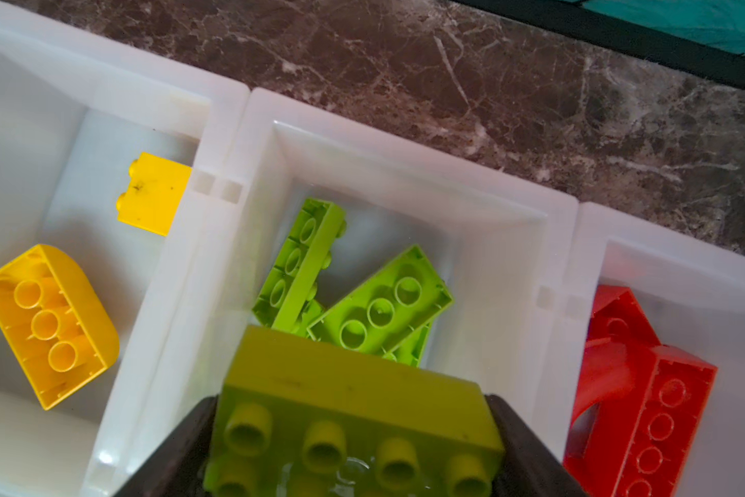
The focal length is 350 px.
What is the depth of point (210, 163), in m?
0.116
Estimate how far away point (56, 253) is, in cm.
16.3
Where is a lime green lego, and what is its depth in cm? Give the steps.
Pixel: (354, 394)
Edge pixels: (216, 410), (492, 480)
Apparent size = √((492 - 216)² + (480 - 410)²) = 285 px
Real size ≈ 5.7 cm
Distance from the camera = focal length × real size / apparent size = 350 × 5.7 / 285 = 7.0 cm
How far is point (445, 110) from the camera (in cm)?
20.5
